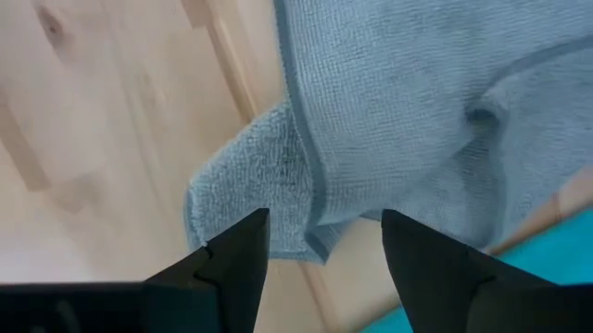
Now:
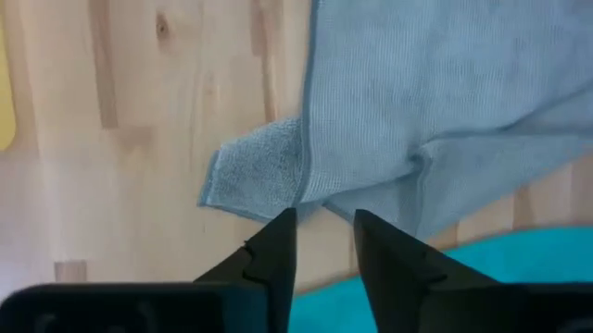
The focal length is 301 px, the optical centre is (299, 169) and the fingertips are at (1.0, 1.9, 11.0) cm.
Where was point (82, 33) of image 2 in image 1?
out of view
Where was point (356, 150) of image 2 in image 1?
[384, 128]
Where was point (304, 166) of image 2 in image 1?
[312, 171]
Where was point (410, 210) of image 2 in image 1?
[486, 192]
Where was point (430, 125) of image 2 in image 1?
[492, 57]
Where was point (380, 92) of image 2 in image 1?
[401, 22]
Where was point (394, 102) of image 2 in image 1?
[427, 34]
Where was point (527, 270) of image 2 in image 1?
out of view
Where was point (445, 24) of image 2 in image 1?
out of view
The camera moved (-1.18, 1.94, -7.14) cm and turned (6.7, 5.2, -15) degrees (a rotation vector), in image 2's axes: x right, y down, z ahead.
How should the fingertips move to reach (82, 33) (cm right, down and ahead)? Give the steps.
Match in image 1: out of view, so can't triangulate
Depth by eye ~ 20.3 cm
Right of the camera ~ -14.9 cm
Down from the camera ~ -9.3 cm
Offset = (right, down, depth) - fingertips = (-14.9, -9.3, 20.3) - (1.0, 1.9, 11.0) = (-15.9, -11.2, 9.3) cm
Between the fingers? no
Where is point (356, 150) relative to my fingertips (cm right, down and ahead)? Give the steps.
Match in image 1: (384, 128)
Lens distortion: small
Without the rotation = (384, 128) rotated by (-6.7, -5.2, 15) degrees = (358, 183)
Disparity in y = 183 - 150 = 33 px
Pixels from centre = 183 - 169 = 14 px
Depth = (focal length * move down - pixels from centre * move ahead) / disparity = (301 * 1.94 - 14 * (-7.14)) / 33 = (583.94 - (-99.96)) / 33 = 683.9 / 33 = 20.7 cm
Right of the camera = (x - centre x) * depth / focal length = (356 - 299) * 20.7 / 301 = 3.9 cm
Down from the camera = (y - centre y) * depth / focal length = (150 - 169) * 20.7 / 301 = -1.3 cm
Offset = (right, down, depth) - fingertips = (3.9, -1.3, 20.7) - (1.0, 1.9, 11.0) = (2.9, -3.2, 9.7) cm
Between the fingers? no
